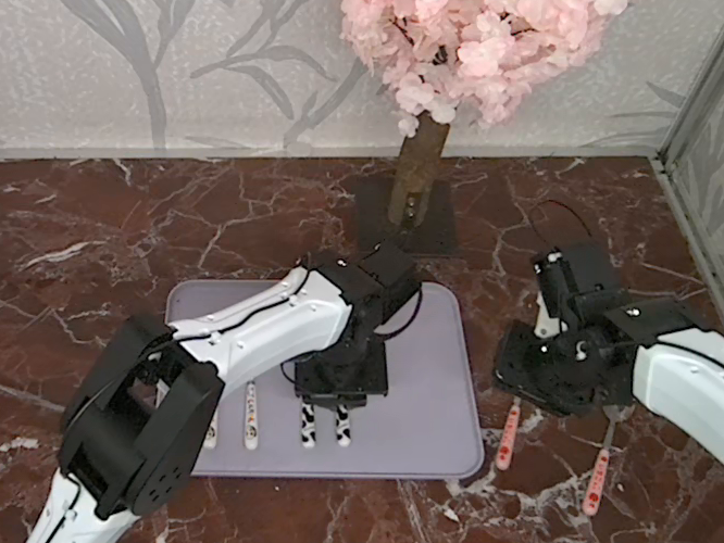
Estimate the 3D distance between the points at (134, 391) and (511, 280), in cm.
63.4
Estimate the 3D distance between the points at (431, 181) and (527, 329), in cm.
31.4
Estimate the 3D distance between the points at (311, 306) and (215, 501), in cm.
33.1
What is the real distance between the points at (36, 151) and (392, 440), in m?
0.708
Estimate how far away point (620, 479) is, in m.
0.909
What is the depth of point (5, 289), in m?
1.079
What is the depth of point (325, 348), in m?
0.720
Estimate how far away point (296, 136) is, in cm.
125.3
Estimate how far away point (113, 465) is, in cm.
58.2
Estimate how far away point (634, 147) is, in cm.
127.7
